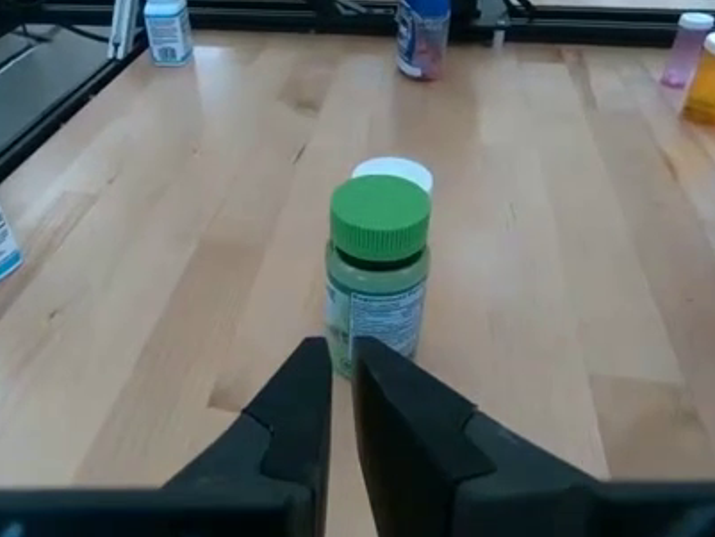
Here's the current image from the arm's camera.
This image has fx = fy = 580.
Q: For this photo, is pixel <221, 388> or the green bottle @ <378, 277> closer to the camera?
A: The green bottle @ <378, 277>.
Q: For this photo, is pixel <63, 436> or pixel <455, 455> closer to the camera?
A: Pixel <455, 455>.
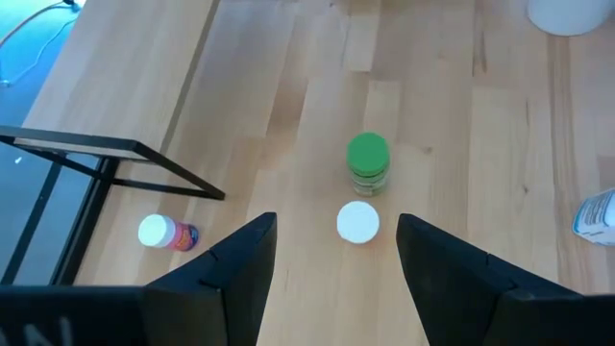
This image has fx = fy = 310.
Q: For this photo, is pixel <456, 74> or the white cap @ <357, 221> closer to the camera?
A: The white cap @ <357, 221>.
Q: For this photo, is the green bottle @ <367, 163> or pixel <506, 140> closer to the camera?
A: The green bottle @ <367, 163>.
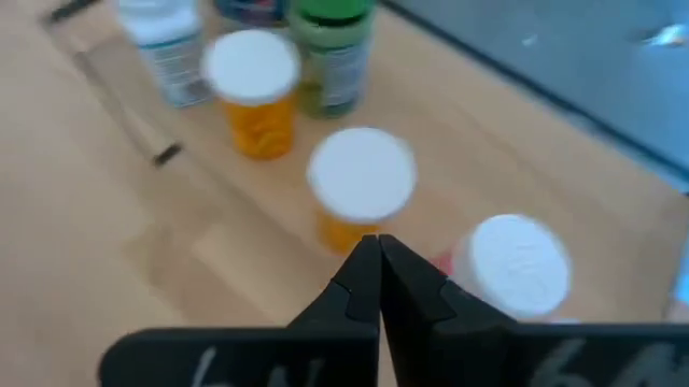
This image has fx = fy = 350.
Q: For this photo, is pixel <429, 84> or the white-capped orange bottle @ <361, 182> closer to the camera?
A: The white-capped orange bottle @ <361, 182>.
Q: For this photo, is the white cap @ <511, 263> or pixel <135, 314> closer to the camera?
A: The white cap @ <511, 263>.
